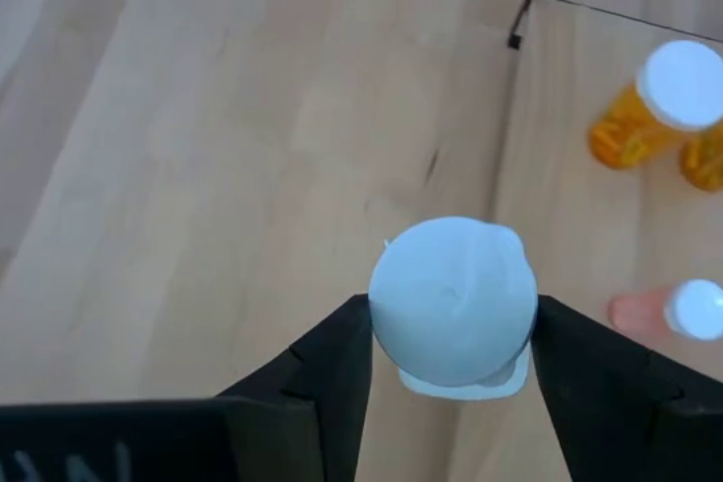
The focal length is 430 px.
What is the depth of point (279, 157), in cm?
29.5
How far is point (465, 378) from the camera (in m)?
0.099
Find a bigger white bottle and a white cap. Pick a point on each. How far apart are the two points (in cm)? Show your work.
Bigger white bottle: pixel (453, 289), depth ≈ 10.1 cm
White cap: pixel (684, 82), depth ≈ 20.7 cm
Difference across the image ≈ 15.0 cm
Depth difference = 20.7 - 10.1 = 10.6 cm
Distance = √(difference across the image² + depth difference²) = √(15.0² + 10.6²) = 18.4 cm
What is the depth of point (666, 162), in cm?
27.3
